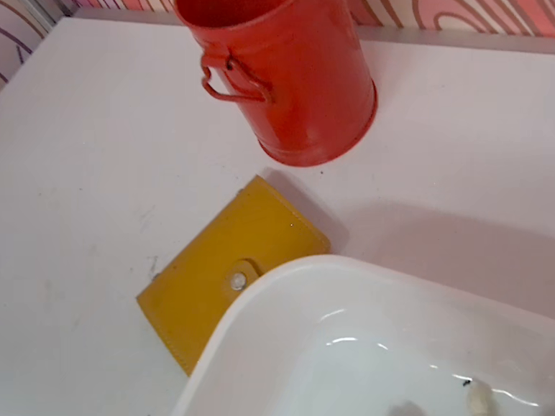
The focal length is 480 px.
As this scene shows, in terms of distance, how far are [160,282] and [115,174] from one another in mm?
134

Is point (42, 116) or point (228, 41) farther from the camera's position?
point (42, 116)

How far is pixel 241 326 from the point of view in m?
0.24

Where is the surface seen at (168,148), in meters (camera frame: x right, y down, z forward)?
(-0.086, -0.046, 0.406)

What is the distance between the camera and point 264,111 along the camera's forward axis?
0.30 m

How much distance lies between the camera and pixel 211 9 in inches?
12.37

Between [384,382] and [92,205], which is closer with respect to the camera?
[384,382]

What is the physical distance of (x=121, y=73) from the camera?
48.7 cm

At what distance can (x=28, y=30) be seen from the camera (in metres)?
0.62

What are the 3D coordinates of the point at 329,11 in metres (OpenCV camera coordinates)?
(0.030, -0.103, 0.264)

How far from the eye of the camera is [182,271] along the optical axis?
314 mm

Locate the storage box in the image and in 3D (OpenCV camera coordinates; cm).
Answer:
(205, 369), at (-3.1, 6.8, 23.1)

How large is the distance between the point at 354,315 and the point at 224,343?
0.227ft

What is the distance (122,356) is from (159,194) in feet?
0.37

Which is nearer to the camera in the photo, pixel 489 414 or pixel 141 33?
pixel 489 414

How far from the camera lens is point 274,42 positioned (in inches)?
10.17

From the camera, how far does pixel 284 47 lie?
26.2 centimetres

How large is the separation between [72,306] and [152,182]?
10.0 centimetres
